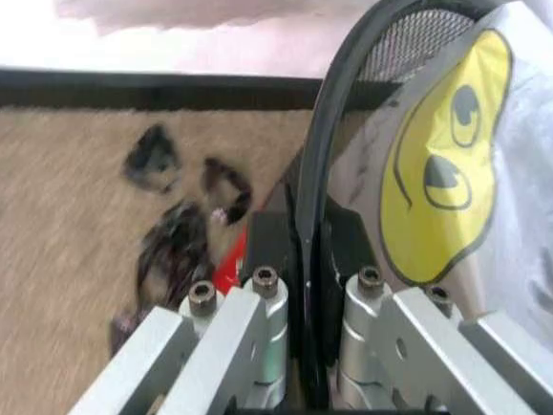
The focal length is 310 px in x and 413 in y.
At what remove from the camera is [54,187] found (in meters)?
0.320

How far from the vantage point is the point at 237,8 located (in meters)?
0.163

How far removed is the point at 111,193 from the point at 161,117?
3.47 inches

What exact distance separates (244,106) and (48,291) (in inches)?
10.32

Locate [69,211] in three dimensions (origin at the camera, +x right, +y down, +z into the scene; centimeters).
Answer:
(-21.7, 0.3, 32.0)

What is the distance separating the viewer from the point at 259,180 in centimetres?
39.5

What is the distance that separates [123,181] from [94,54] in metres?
0.101

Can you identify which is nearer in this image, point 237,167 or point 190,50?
point 190,50

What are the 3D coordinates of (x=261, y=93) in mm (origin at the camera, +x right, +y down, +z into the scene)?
(-19, -107, 388)

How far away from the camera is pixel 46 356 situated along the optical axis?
0.291m

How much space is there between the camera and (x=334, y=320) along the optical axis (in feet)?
0.320

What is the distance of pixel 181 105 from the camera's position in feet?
1.218

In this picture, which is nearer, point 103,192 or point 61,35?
point 61,35

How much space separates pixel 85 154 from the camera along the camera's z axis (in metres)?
0.335

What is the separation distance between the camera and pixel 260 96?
0.390m

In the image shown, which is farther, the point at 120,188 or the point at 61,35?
the point at 120,188

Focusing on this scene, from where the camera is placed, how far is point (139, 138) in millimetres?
355

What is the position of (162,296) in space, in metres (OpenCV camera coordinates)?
(-0.122, 0.072, 0.334)

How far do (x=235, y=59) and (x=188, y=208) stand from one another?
0.136m

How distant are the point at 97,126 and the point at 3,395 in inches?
8.32

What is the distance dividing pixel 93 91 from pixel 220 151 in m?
0.145
